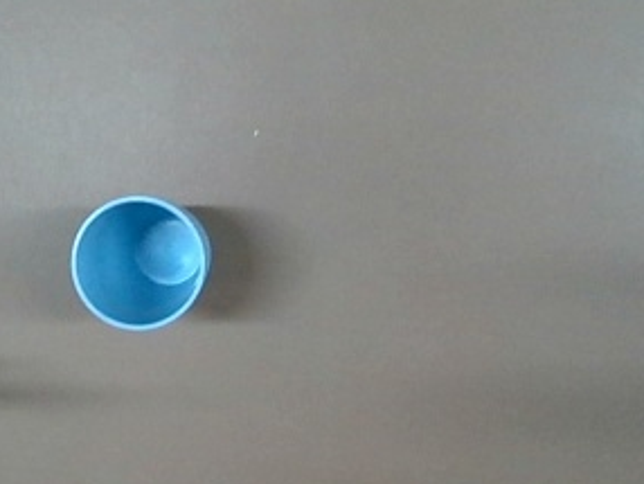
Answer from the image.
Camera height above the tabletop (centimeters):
60.6
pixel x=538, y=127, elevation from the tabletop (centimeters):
0.0
